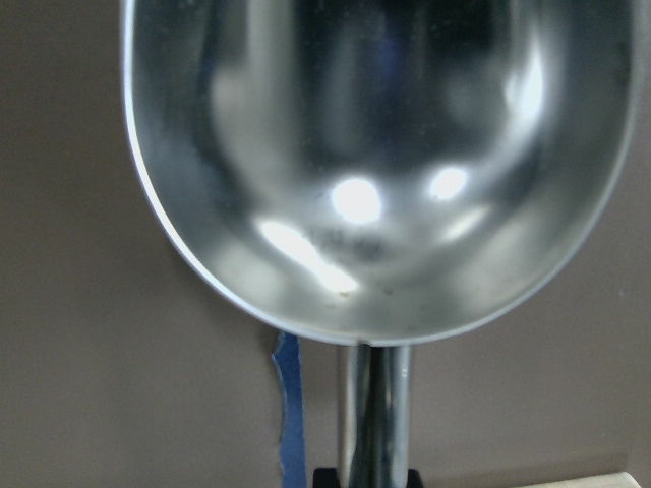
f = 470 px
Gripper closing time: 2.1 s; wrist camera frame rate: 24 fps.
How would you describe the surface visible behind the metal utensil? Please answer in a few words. A plain, brownish-grey surface
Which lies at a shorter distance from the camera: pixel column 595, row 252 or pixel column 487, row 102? Going with pixel column 487, row 102.
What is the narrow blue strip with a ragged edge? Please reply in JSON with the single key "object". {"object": "tape"}
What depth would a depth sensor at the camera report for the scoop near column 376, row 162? Around 5.0 inches.
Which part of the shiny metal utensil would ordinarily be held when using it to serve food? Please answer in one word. Handle
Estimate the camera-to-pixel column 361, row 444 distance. Roughly 4.2 inches.
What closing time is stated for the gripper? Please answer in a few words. 2.1 seconds
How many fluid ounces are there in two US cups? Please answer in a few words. 16 US fluid ounces
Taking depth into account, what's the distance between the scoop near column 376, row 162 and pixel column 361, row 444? Just about 2.8 inches.
